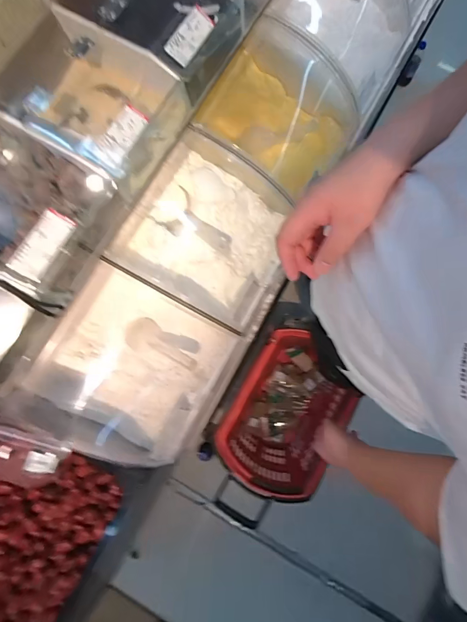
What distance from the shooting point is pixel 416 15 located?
2.858ft

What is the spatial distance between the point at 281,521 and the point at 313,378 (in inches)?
20.11

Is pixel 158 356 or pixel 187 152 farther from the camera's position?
pixel 158 356

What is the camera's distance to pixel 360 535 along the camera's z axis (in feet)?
4.467

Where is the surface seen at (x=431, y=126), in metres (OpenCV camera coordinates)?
(0.187, -0.174, 0.317)

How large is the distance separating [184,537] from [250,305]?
1.241 m

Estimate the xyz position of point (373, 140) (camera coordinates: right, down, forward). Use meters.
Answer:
(0.135, -0.164, 0.329)

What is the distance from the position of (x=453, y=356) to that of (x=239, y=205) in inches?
25.90

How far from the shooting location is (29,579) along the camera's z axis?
0.673 metres

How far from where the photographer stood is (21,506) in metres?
0.688

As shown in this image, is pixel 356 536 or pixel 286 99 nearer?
pixel 286 99

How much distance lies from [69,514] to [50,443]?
0.167 metres

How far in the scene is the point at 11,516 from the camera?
26.83 inches

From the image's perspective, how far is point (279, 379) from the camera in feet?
4.629

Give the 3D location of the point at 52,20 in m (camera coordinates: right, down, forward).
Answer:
(-0.297, -0.481, 0.581)

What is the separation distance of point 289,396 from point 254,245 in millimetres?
781

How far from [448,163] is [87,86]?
0.671 m

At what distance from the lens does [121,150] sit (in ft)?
1.833

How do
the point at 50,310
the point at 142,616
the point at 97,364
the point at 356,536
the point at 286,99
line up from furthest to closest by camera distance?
the point at 142,616
the point at 356,536
the point at 286,99
the point at 97,364
the point at 50,310

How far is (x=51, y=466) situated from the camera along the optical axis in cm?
60.2

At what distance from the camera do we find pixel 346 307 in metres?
0.373

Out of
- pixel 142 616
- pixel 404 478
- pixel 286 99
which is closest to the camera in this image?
pixel 404 478
